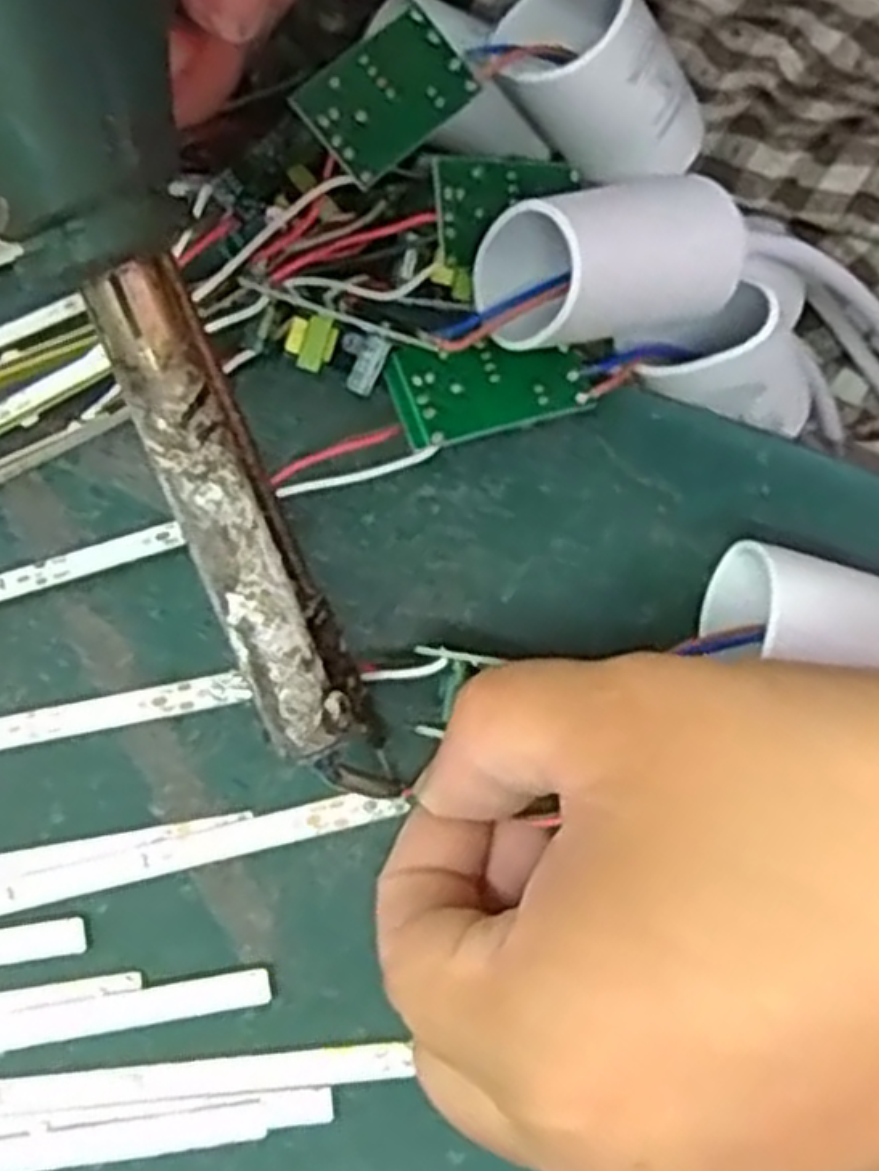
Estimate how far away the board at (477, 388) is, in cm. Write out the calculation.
Opposite edges: (386, 388), (594, 382)
True size ≈ 4.0 cm
Size in pixels = sqrt((594 - 386)^2 + (388 - 382)^2) = 208 px
Focal length ≈ 1180 px
Distance = focal length * true size / size in pixels = 1180 * 4.0 / 208 = 22.7 cm
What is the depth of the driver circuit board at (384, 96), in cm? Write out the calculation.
Opposite edges: (325, 148), (449, 41)
True size ≈ 3.0 cm
Size in pixels = sqrt((449 - 325)^2 + (148 - 41)^2) = 164 px
Distance = focal length * true size / size in pixels = 1180 * 3.0 / 164 = 21.6 cm
